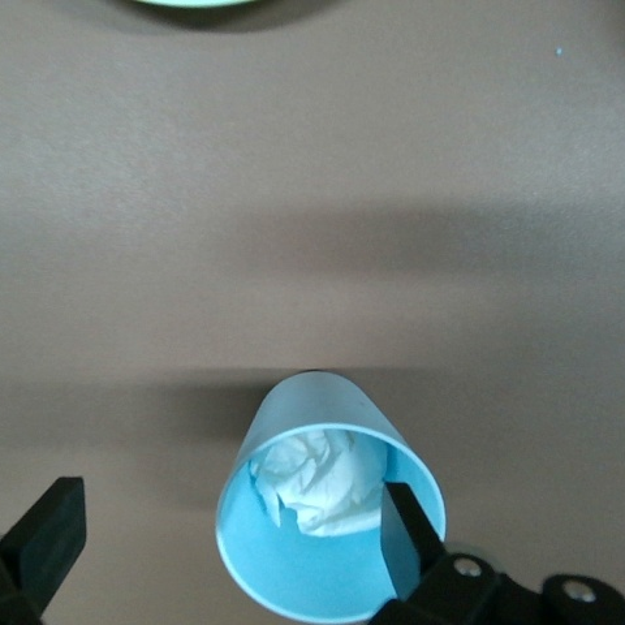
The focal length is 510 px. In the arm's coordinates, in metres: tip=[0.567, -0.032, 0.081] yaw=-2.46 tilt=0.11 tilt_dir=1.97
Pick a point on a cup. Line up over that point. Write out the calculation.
Cup: pixel (306, 578)
Where the gripper would land: (237, 489)
Offset right in the image ≈ 0.024 m
Offset up in the image ≈ -0.040 m
Image right, in the arm's axes = (cos(yaw), sin(yaw)) = (cos(-2.46), sin(-2.46)) = (-0.777, -0.630)
Image up, in the arm's axes = (-sin(yaw), cos(yaw)) = (0.630, -0.777)
Move = offset right × image right + offset up × image up = 0.024 × (-0.777, -0.630) + (-0.040) × (0.630, -0.777) = (-0.044, 0.016) m
New position = tip + move = (0.567, -0.032) + (-0.044, 0.016) = (0.523, -0.016) m
Distance to move = √((-0.044)² + 0.016²) = 0.047 m
Lined up before moving (within 0.02 m)? 0.047 ≥ 0.02, so no
